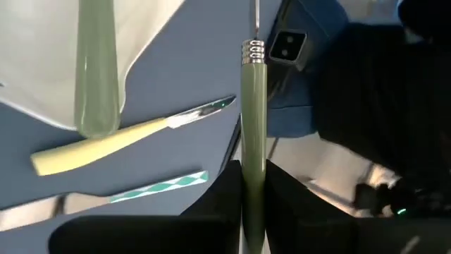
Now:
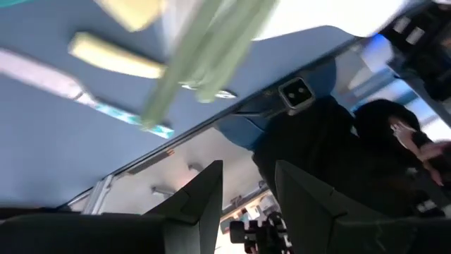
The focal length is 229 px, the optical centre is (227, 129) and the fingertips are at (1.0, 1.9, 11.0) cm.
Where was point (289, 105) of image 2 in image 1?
[289, 63]
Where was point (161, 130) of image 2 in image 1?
[192, 178]
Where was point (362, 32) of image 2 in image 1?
out of view
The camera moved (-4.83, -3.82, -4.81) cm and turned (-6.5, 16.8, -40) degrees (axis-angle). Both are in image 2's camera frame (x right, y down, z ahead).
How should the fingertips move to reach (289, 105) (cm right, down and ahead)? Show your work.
Same point in image 1: (289, 63)
Lens distortion: small
Without the rotation = (289, 63) rotated by (6.5, -16.8, 40) degrees = (262, 73)
Shift in y = 73 - 105 = -32 px
Pixels from centre = 73 - 129 = -56 px
Depth = (focal length · move down - pixels from centre · move ahead) / shift = (229 · (-3.82) - (-56) · (-4.81)) / (-32) = (-874.78 - 269.36) / (-32) = -1144.14 / (-32) = 35.8 cm
Right of the camera = (x - centre x) · depth / focal length = (289 - 227) · 35.8 / 229 = 9.7 cm
Down from the camera = (y - centre y) · depth / focal length = (105 - 129) · 35.8 / 229 = -3.8 cm
From the fingertips = (right, down, depth) - fingertips = (9.7, -3.8, 35.8) - (1.0, 1.9, 11.0) = (8.7, -5.7, 24.8) cm
Would closing now pinch that exact spot? no
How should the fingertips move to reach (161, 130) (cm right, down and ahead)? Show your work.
Same point in image 1: (192, 178)
Lens distortion: small
Without the rotation = (192, 178) rotated by (6.5, -16.8, 40) degrees = (107, 96)
Shift in x = 107 - 161 = -54 px
Pixels from centre = 107 - 227 = -120 px
Depth = (focal length · move right - pixels from centre · move ahead) / shift = (229 · (-4.83) - (-120) · (-4.81)) / (-54) = (-1106.07 - 577.2) / (-54) = -1683.27 / (-54) = 31.2 cm
Right of the camera = (x - centre x) · depth / focal length = (161 - 227) · 31.2 / 229 = -9.0 cm
Down from the camera = (y - centre y) · depth / focal length = (130 - 129) · 31.2 / 229 = 0.1 cm
From the fingertips = (right, down, depth) - fingertips = (-9.0, 0.1, 31.2) - (1.0, 1.9, 11.0) = (-10.0, -1.8, 20.2) cm
Would closing now pinch that exact spot? no
